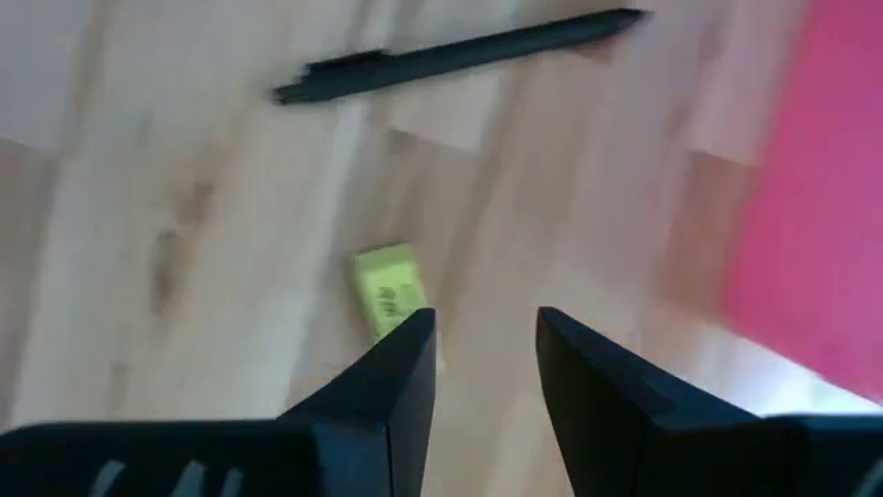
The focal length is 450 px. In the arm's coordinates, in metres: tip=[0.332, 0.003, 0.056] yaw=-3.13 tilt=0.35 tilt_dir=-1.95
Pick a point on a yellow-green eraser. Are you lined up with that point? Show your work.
Yellow-green eraser: at (388, 289)
Spot straight below the gripper: (453, 291)
Offset right in the image ≈ -0.026 m
Offset up in the image ≈ 0.001 m
Image right, in the arm's axes = (cos(yaw), sin(yaw)) = (cos(-3.13), sin(-3.13)) = (-1.000, -0.012)
Image up, in the arm's axes = (-sin(yaw), cos(yaw)) = (0.012, -1.000)
Move = offset right · image right + offset up · image up = -0.026 · (-1.000, -0.012) + 0.001 · (0.012, -1.000) = (0.026, -0.001) m
New position = tip + move = (0.332, 0.003) + (0.026, -0.001) = (0.358, 0.002) m
Length of the move = √(0.026² + (-0.001)²) = 0.026 m
Lined up (within 0.02 m)? 0.026 ≥ 0.02, so no
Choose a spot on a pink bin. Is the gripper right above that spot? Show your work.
Pink bin: at (817, 207)
Spot straight below the gripper: (453, 291)
Offset right in the image ≈ 0.166 m
Offset up in the image ≈ 0.034 m
Image right, in the arm's axes = (cos(yaw), sin(yaw)) = (cos(-3.13), sin(-3.13)) = (-1.000, -0.012)
Image up, in the arm's axes = (-sin(yaw), cos(yaw)) = (0.012, -1.000)
Move = offset right · image right + offset up · image up = 0.166 · (-1.000, -0.012) + 0.034 · (0.012, -1.000) = (-0.166, -0.036) m
New position = tip + move = (0.332, 0.003) + (-0.166, -0.036) = (0.166, -0.033) m
Length of the move = √((-0.166)² + (-0.036)²) = 0.170 m
Lined up (within 0.02 m)? 0.170 ≥ 0.02, so no
